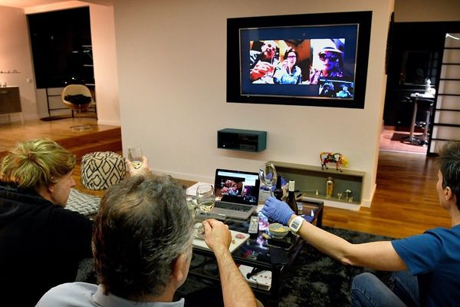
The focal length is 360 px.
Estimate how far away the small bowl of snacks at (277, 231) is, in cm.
204.3
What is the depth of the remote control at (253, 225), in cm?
215.3
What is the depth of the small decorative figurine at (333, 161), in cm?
381.4
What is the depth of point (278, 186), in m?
2.371
